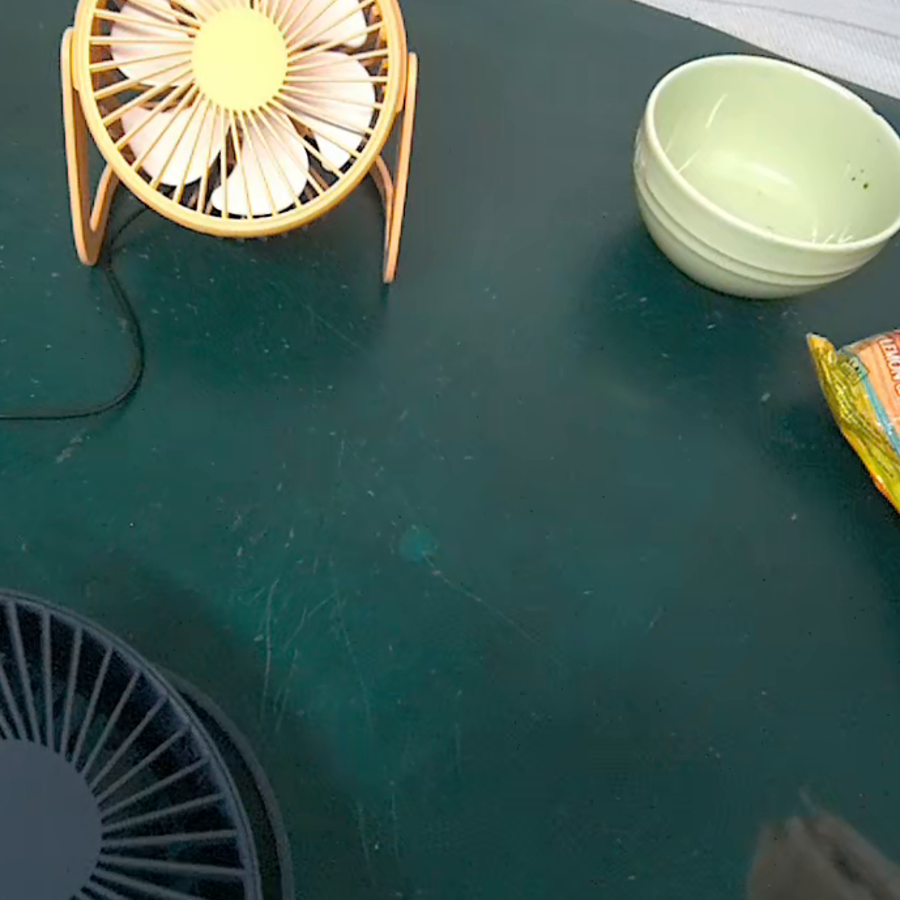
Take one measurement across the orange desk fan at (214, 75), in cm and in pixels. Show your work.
Actual span ≈ 14.1 cm
Endpoints: (61, 66), (415, 88)
Span in the image = √((415 − 61)² + (88 − 66)²) = 355 px
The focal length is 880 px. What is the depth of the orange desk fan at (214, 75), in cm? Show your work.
Depth = focal length × actual span / span in the image = 880 × 14.1 / 355 = 35.0 cm
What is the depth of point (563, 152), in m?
0.483
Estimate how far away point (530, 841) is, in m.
0.288
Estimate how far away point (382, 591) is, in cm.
33.3
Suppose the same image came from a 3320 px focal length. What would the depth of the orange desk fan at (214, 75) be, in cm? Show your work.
Depth = focal length × actual span / span in the image = 3320 × 14.1 / 355 = 131.9 cm
